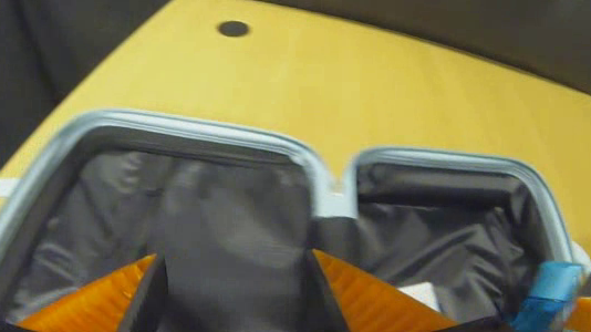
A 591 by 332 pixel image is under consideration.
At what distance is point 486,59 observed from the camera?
0.614 metres

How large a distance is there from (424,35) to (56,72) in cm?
82.7

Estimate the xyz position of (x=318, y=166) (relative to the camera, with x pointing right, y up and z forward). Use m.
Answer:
(0.018, -0.001, 0.277)

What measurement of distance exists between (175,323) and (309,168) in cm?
16.5

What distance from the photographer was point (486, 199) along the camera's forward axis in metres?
0.320

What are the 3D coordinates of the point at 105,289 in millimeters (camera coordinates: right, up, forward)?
(-63, -52, 105)

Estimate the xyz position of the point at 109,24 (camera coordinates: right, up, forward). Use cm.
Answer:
(-40.0, 34.2, 63.1)

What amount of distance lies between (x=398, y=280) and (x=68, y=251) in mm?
259

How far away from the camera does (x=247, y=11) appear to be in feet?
1.853

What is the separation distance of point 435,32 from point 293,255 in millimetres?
551

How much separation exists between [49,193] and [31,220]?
1.20 inches

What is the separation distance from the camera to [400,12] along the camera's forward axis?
56.5 cm

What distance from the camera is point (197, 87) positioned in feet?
1.347

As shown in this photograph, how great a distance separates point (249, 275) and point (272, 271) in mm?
17

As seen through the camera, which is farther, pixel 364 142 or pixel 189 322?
pixel 364 142

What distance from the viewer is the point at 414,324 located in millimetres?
93

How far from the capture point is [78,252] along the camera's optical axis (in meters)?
0.219

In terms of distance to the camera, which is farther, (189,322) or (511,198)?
(511,198)

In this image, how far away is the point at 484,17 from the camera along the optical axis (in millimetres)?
539

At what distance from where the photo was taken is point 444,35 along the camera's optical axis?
1.936 feet

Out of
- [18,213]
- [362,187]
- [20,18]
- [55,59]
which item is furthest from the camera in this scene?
[55,59]

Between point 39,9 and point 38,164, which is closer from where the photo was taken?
point 38,164

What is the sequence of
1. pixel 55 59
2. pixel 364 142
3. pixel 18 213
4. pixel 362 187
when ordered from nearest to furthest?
1. pixel 18 213
2. pixel 362 187
3. pixel 364 142
4. pixel 55 59
